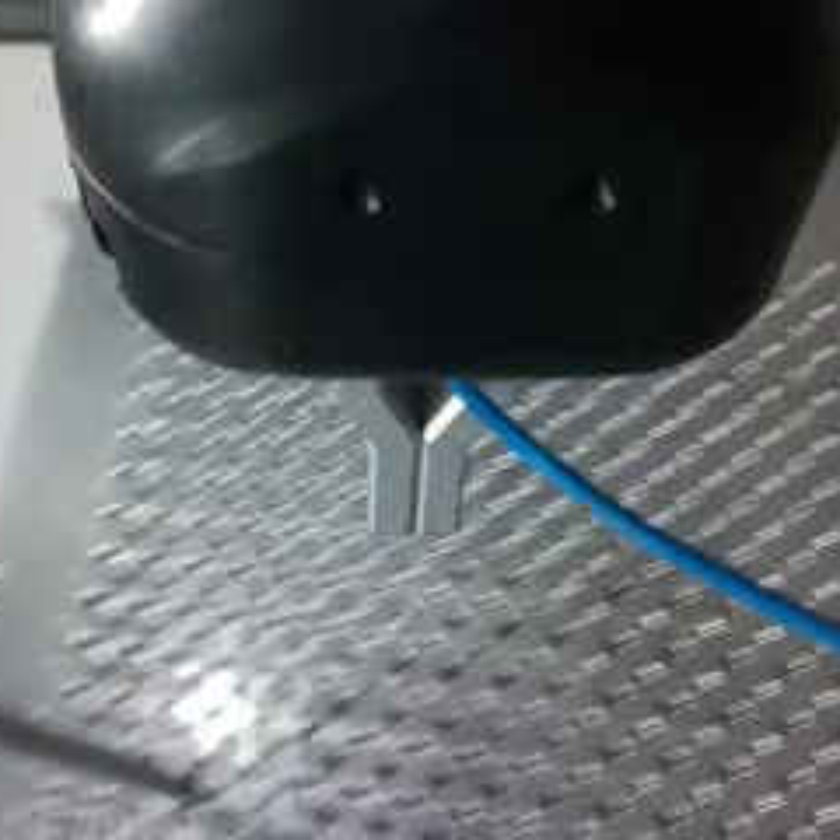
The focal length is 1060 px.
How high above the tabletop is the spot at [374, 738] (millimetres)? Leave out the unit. 0
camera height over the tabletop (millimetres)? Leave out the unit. 404
